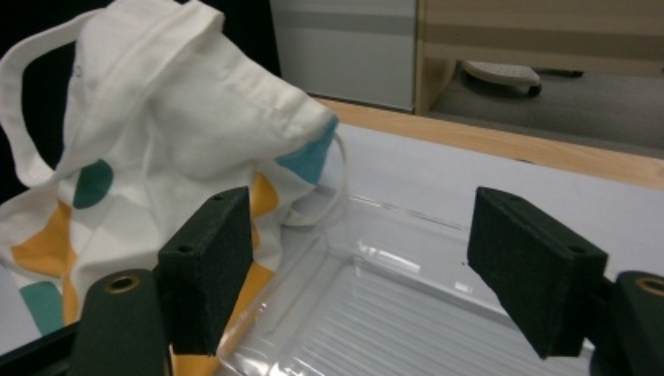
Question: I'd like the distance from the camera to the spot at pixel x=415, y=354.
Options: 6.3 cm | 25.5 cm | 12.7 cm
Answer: 25.5 cm

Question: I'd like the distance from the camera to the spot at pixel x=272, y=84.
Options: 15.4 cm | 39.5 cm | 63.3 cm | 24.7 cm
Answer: 24.7 cm

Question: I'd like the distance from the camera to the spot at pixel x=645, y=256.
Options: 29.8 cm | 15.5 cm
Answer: 29.8 cm

